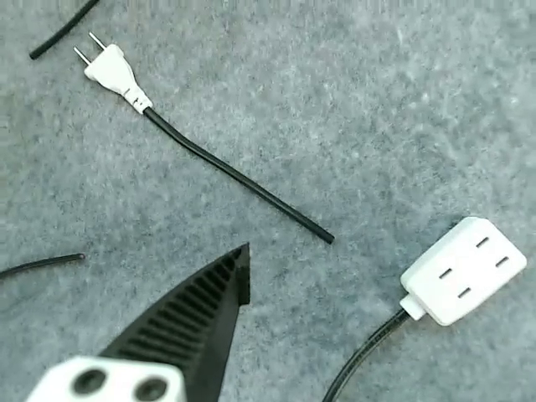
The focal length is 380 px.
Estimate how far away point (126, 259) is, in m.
0.220
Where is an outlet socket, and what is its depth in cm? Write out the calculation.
Location: (465, 270)
Edge pixels: (409, 315), (503, 235)
Apparent span = sqrt((503 - 409)^2 + (315 - 235)^2) = 123 px
True span: about 5.6 cm
Distance from the camera = focal length * true span / apparent span = 380 * 5.6 / 123 = 17.3 cm
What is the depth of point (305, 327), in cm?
20.4
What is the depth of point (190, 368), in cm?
8.2
